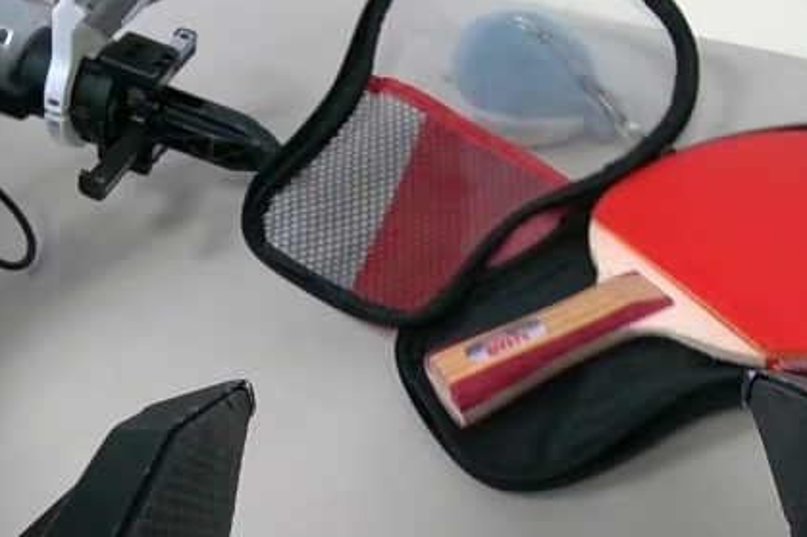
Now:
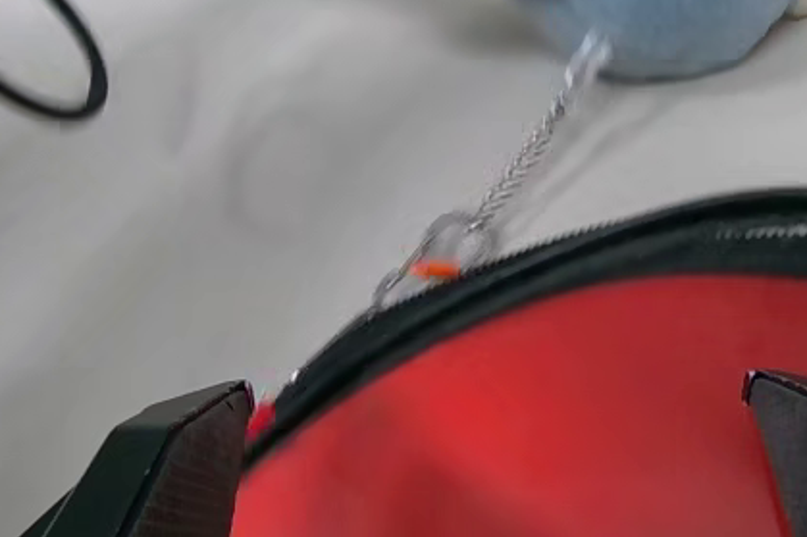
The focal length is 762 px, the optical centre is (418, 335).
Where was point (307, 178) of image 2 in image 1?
[136, 238]
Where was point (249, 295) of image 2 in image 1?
[98, 290]
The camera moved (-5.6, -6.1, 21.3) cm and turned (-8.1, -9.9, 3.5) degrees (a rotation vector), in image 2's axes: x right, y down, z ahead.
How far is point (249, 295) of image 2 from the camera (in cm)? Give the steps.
In image 1: (98, 290)
Lens distortion: small
Corrected for the turn = (98, 290) rotated by (8.1, 9.9, -3.5) degrees = (235, 201)
Shift in y = 201 − 295 = -94 px
Pixels from centre = 201 − 335 = -134 px
Depth = (focal length × move down − pixels from centre × move ahead) / shift = (762 × (-6.1) − (-134) × 21.3) / (-94) = (-4648.2 − (-2854.2)) / (-94) = -1794 / (-94) = 19.1 cm
